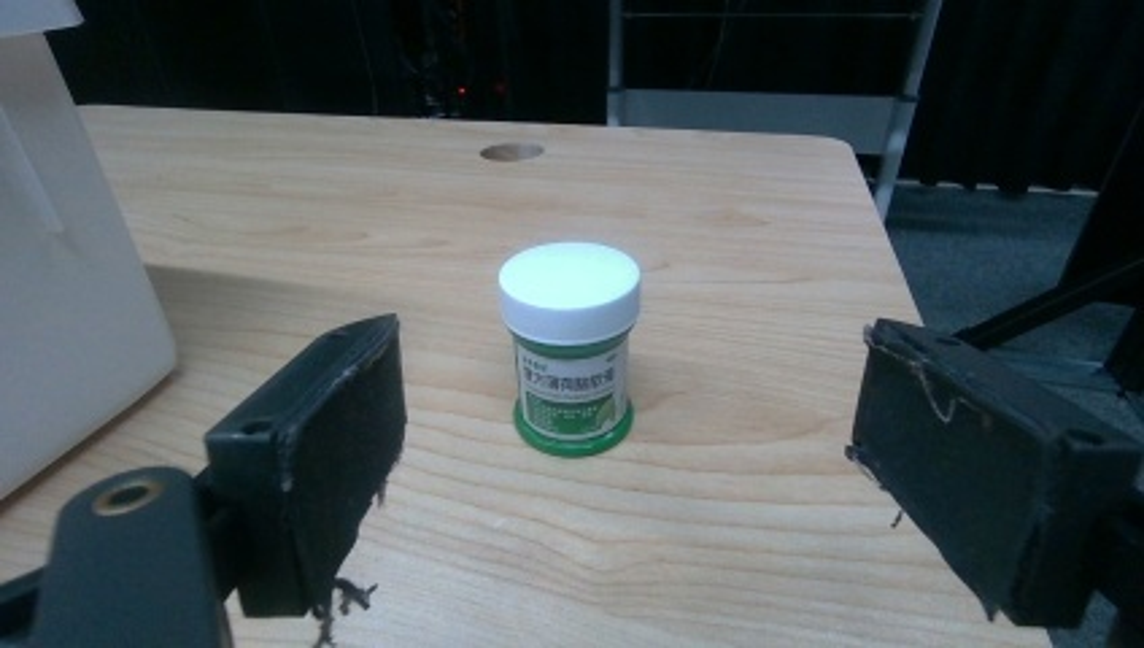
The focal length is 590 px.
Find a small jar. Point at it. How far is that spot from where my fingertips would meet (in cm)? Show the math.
Where the fingertips would meet: pixel (617, 357), depth ≈ 11.2 cm
Small jar: pixel (570, 282), depth ≈ 16.5 cm
Ahead = object depth - fingertip depth = 16.5 - 11.2 = 5.3 cm
Right of the fingertips ≈ -0.9 cm
Down from the fingertips ≈ -1.8 cm
Straight-line distance = √(ahead² + right² + down²) = √(5.3² + (-0.9)² + (-1.8)²) = 5.7 cm
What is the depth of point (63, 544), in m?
0.052
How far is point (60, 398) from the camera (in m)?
0.176
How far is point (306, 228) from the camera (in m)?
0.340
